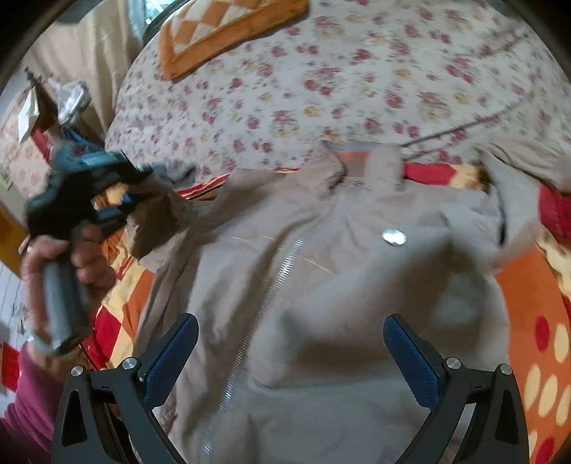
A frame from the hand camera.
**Quick one: the flowered sheet @ 321,89 or point 127,182, which is farther out from the camera? Tell me briefly.**
The flowered sheet @ 321,89, by depth.

**Which is farther out, point 335,237 or point 313,126? Tell me briefly.**
Point 313,126.

**Can you tell how far the small metal snap @ 393,236 is from the camera in metres? Tell me briefly.**
About 0.14 m from the camera.

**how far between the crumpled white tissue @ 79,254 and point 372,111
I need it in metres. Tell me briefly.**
I don't see a crumpled white tissue.

